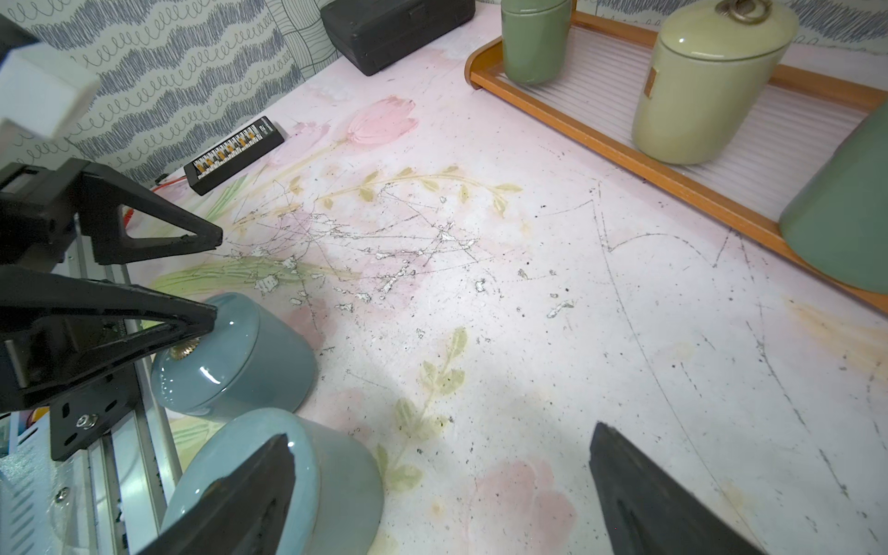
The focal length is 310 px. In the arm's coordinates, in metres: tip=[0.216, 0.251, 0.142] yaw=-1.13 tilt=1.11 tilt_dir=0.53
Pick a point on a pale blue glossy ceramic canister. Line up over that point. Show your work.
Pale blue glossy ceramic canister: at (331, 523)
Spot straight below the gripper: (480, 486)
Error right in the image ≈ -0.067 m
Error up in the image ≈ -0.018 m
Image right, in the arm's axes = (cos(yaw), sin(yaw)) = (cos(-1.13), sin(-1.13)) = (0.427, -0.904)
Image up, in the arm's axes = (-sin(yaw), cos(yaw)) = (0.904, 0.427)
Move = error right * image right + error up * image up = -0.067 * (0.427, -0.904) + (-0.018) * (0.904, 0.427) = (-0.045, 0.053) m
Goal = tip + move = (0.216, 0.251) + (-0.045, 0.053) = (0.171, 0.304) m
Length of the move = sqrt((-0.045)^2 + 0.053^2) = 0.070 m
Lined up to begin with (within 0.02 m)? 0.070 >= 0.02, so no
